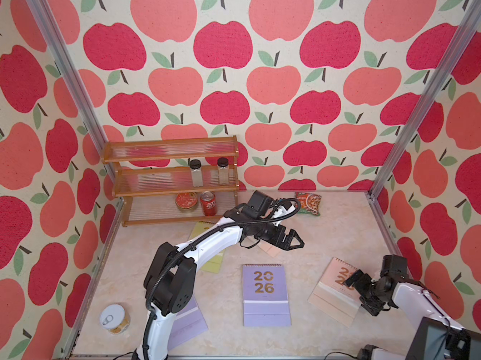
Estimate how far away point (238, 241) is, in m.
0.667
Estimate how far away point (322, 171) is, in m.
1.172
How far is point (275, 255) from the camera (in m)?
1.010
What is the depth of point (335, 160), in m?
1.142
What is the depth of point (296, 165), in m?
1.167
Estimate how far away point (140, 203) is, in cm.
119.5
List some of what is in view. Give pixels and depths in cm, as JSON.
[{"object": "flat red tin can", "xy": [186, 201], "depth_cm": 112.8}]
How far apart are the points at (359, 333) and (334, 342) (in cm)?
9.1
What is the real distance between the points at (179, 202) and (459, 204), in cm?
97.6
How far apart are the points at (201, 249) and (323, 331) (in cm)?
53.9
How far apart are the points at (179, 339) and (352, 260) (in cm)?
69.2
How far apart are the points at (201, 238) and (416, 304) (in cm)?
47.0
